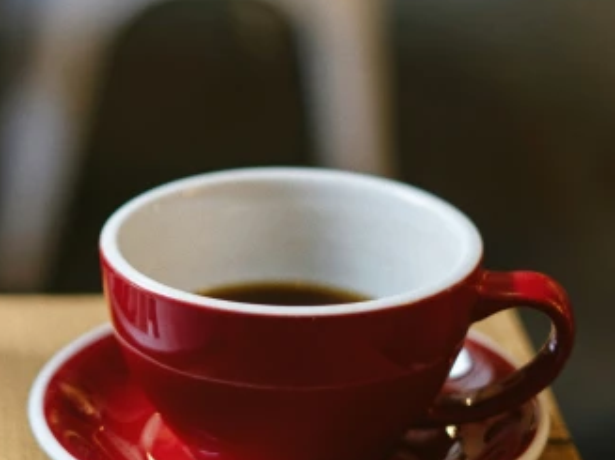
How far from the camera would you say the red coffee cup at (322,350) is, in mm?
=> Its depth is about 685 millimeters.
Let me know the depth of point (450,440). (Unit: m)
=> It's 0.746 meters away.
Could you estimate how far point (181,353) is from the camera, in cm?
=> I'd say 69.8 centimeters.
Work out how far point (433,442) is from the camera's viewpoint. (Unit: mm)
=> Estimated at 746 millimeters.
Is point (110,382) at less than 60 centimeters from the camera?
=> nope
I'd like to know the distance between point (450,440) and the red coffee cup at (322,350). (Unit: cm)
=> Approximately 8.2 centimeters.
